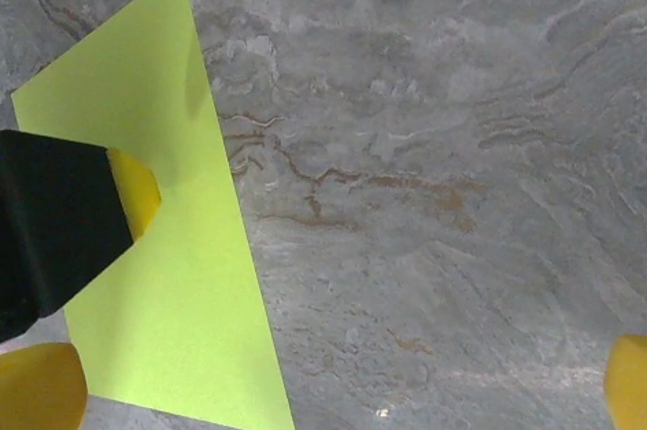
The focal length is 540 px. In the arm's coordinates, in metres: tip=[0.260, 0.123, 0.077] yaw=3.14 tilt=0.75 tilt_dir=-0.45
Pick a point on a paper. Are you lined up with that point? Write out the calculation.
Paper: at (169, 330)
Spot straight below the gripper: (500, 268)
Offset right in the image ≈ -0.163 m
Offset up in the image ≈ -0.063 m
Image right, in the arm's axes = (cos(yaw), sin(yaw)) = (cos(3.14), sin(3.14)) = (-1.000, 0.002)
Image up, in the arm's axes = (-sin(yaw), cos(yaw)) = (-0.002, -1.000)
Move = offset right × image right + offset up × image up = -0.163 × (-1.000, 0.002) + (-0.063) × (-0.002, -1.000) = (0.163, 0.063) m
Target = tip + move = (0.260, 0.123) + (0.163, 0.063) = (0.423, 0.186) m
Distance to move = √(0.163² + 0.063²) = 0.175 m
Lined up (within 0.02 m)? 0.175 ≥ 0.02, so no
